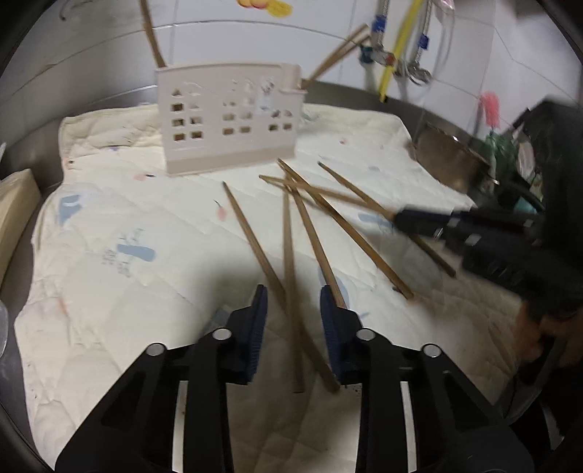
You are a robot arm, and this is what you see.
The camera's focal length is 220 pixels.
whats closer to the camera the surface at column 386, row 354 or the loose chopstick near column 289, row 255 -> the surface at column 386, row 354
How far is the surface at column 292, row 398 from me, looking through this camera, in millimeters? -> 111 millimeters
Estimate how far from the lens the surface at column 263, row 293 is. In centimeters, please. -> 11.4 centimeters
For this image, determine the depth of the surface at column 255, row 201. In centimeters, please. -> 24.3 centimeters
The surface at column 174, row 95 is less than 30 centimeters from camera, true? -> yep
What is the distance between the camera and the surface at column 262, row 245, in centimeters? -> 19.9 centimeters
